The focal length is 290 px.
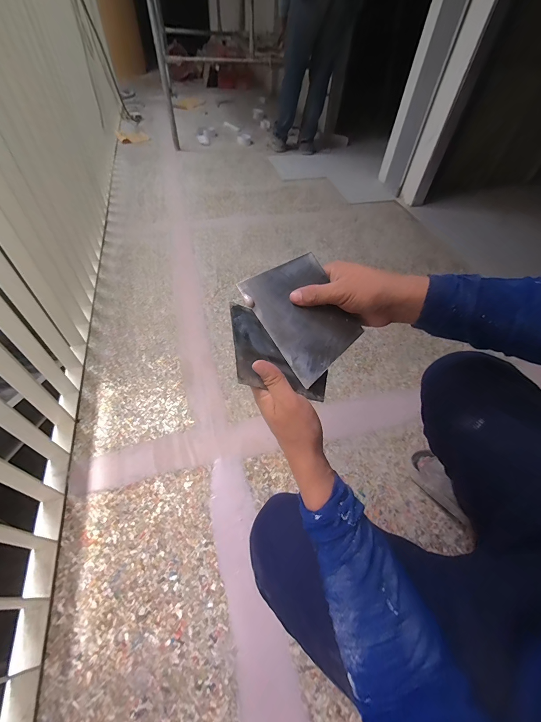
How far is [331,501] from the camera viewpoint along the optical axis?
0.298 m

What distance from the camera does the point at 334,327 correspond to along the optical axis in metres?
0.346

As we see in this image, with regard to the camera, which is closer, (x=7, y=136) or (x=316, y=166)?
(x=7, y=136)

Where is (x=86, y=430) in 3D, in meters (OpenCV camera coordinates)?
(-0.511, 0.194, 0.813)

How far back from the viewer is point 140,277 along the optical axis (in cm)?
125.1

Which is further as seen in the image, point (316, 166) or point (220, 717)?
point (316, 166)

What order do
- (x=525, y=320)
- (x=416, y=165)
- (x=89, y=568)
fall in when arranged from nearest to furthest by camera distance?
(x=525, y=320), (x=89, y=568), (x=416, y=165)

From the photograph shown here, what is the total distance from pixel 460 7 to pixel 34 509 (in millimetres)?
2459

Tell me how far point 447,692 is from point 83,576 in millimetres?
680

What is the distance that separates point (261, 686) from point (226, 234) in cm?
159.4

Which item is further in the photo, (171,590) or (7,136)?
(7,136)

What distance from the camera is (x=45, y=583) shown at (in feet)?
1.973

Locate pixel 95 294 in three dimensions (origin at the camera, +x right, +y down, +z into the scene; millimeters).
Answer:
(-695, -265, 1163)

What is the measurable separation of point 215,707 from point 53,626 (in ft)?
1.116

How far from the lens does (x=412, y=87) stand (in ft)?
5.277

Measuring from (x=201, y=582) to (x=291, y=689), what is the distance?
0.240 m

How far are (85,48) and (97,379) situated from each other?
6.904 feet

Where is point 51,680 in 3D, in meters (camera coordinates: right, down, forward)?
(-0.390, 0.568, 0.520)

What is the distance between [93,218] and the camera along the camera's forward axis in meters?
1.356

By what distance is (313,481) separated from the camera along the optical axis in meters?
0.303

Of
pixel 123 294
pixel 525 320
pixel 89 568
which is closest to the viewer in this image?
pixel 525 320

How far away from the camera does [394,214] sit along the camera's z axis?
173.6cm

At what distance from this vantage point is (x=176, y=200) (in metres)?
1.709
